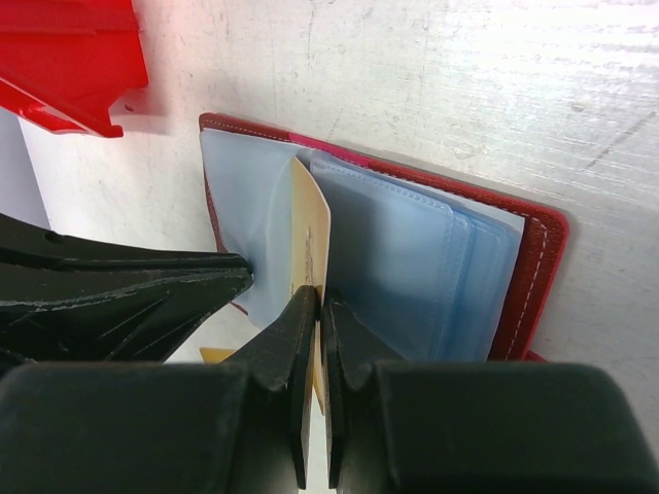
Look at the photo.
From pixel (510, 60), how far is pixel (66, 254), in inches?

It's about 6.5 inches.

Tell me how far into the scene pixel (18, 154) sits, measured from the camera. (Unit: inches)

That's 23.0 inches.

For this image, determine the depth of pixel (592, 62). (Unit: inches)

Close to 3.2 inches.

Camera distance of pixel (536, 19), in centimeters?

8.7 centimeters, roughly.

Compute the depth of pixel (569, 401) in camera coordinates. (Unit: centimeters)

The camera is 3.2 centimeters from pixel (569, 401).

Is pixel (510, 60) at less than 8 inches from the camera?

yes

